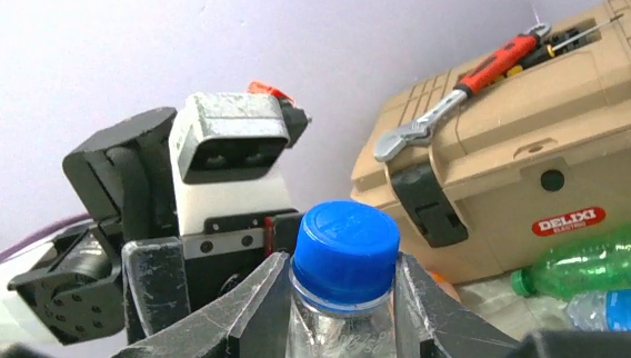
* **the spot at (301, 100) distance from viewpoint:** 28.2 in
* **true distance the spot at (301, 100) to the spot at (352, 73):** 3.5 in
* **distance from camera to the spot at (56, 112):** 25.3 in
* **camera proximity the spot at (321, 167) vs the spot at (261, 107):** the spot at (261, 107)
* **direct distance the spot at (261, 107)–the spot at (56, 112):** 20.7 in
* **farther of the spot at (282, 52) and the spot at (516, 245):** the spot at (282, 52)
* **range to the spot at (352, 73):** 28.7 in
